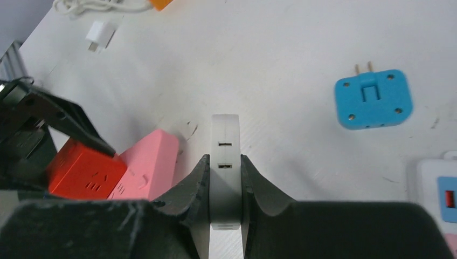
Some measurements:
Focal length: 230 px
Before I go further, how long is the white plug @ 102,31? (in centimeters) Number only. 6.5
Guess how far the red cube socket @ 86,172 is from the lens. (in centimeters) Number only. 26.4
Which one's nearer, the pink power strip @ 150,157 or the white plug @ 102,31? pink power strip
